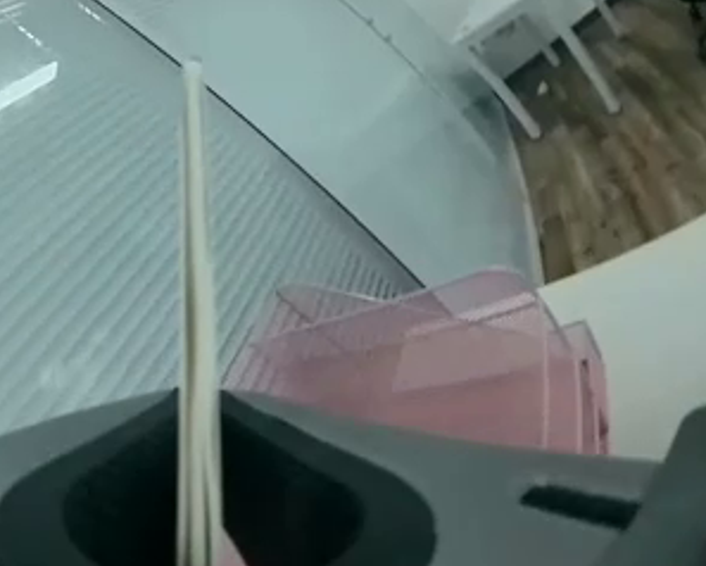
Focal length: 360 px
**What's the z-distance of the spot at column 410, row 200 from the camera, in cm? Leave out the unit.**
95.1

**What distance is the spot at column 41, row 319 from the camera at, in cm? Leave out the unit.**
28.9

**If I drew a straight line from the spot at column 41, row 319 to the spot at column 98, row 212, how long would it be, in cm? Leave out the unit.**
15.9

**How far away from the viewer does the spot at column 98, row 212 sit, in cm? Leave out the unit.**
36.7

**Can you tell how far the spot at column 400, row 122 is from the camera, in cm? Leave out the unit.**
111.2

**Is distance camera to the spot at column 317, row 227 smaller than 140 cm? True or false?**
True

